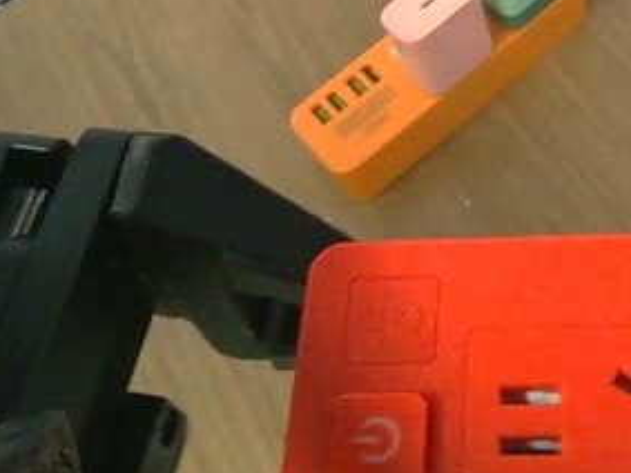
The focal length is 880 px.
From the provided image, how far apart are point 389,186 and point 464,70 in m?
0.069

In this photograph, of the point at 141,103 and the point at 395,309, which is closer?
the point at 395,309

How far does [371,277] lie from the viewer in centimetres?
12.3

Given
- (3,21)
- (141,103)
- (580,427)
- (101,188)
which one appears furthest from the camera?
(3,21)

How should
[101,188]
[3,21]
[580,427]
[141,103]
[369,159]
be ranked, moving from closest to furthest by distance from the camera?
[580,427] → [101,188] → [369,159] → [141,103] → [3,21]

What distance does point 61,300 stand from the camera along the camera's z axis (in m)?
0.144

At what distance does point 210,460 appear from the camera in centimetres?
40.1

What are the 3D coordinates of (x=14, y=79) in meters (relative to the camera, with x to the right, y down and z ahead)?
(-0.177, -0.095, 0.546)

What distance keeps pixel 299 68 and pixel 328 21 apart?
33mm

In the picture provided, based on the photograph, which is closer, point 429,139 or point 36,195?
point 36,195

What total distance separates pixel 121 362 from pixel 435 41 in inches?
9.69

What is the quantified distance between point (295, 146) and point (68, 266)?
1.037 ft

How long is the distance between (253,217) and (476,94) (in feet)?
0.928

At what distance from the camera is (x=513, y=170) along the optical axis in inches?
16.09

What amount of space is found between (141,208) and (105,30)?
1.374ft

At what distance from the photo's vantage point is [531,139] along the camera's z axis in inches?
16.22

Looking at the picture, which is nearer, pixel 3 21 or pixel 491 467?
pixel 491 467

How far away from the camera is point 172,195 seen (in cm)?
15.1

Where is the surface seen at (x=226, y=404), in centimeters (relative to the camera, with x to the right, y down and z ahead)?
(-3.8, 7.5, 40.9)

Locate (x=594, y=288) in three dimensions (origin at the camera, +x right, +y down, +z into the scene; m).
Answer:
(0.037, 0.007, 0.113)

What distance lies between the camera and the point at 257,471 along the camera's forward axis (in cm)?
39.1

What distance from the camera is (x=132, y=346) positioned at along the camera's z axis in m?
0.174

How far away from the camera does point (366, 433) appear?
11.1 centimetres
